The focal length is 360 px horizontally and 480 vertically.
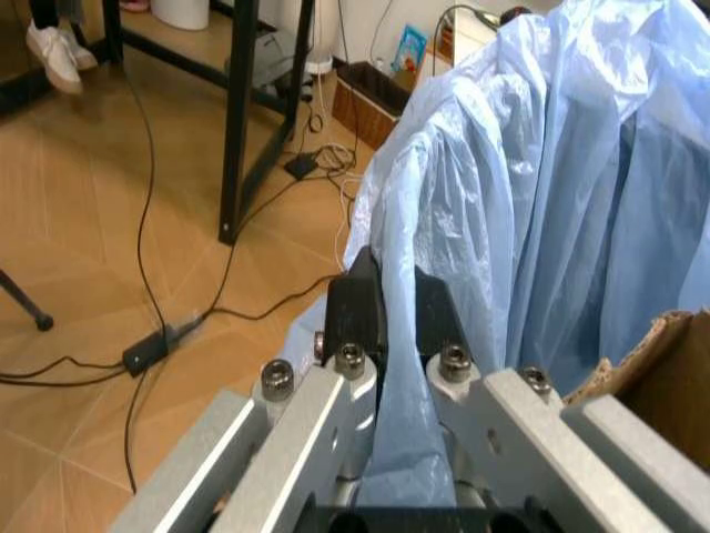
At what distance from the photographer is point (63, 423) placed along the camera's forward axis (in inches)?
30.86

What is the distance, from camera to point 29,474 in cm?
71.6

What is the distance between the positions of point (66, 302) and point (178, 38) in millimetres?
1615

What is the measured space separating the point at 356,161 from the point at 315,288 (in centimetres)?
79.2

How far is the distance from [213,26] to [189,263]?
175.5 centimetres

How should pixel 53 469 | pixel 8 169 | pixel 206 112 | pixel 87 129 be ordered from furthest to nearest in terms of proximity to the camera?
pixel 206 112 > pixel 87 129 > pixel 8 169 > pixel 53 469

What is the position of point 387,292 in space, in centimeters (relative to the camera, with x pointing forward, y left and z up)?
(11.4, -1.0, -0.5)

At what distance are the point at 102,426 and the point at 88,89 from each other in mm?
1263

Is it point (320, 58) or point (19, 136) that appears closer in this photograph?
point (19, 136)

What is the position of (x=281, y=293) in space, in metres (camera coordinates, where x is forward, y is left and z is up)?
(1.194, 0.247, -0.060)

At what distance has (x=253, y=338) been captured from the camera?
3.481 feet

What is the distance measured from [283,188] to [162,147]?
50.5cm

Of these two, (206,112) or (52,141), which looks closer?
(52,141)

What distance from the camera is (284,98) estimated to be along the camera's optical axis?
1768 mm

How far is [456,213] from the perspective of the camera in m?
0.155

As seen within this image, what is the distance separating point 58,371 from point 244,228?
64.2cm

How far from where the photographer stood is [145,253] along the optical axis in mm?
1122

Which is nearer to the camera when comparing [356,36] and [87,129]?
[87,129]

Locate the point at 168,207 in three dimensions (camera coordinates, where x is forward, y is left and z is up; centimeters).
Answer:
(126.9, 67.0, 16.7)

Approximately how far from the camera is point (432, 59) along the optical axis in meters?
2.146

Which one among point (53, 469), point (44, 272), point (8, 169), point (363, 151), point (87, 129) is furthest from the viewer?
point (363, 151)

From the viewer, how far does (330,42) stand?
226.4 centimetres

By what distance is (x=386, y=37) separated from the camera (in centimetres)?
241.9
